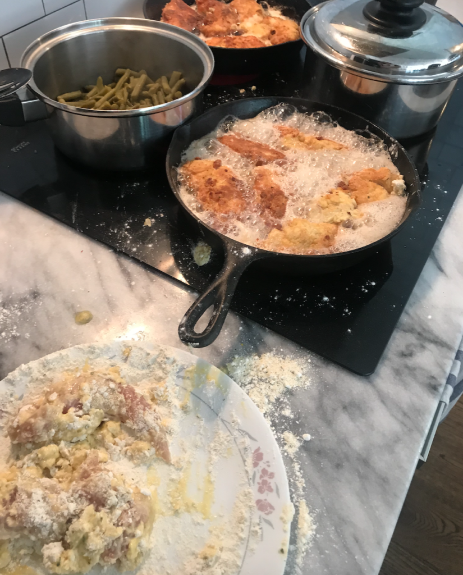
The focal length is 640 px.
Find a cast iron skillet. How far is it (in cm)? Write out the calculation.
Position in the image: (257, 255)
Endpoints: (179, 337), (352, 115)
Span in the image = sqrt((352 - 179)^2 + (337 - 115)^2) = 281 px
True span: about 29.0 cm
Distance = focal length * true span / span in the image = 640 * 29.0 / 281 = 66.0 cm
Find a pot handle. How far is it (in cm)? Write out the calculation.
Position in the image: (218, 296)
Endpoints: (189, 342), (247, 247)
Span in the image = sqrt((247 - 189)^2 + (342 - 247)^2) = 111 px
True span: about 10.4 cm
Distance = focal length * true span / span in the image = 640 * 10.4 / 111 = 60.0 cm
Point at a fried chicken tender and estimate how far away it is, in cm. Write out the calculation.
Position in the image: (306, 140)
Endpoints: (279, 134), (346, 149)
Span in the image = sqrt((346 - 279)^2 + (149 - 134)^2) = 69 px
True span: about 8.7 cm
Distance = focal length * true span / span in the image = 640 * 8.7 / 69 = 80.7 cm
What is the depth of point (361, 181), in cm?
76.7
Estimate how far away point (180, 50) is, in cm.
85.5
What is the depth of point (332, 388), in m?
0.626
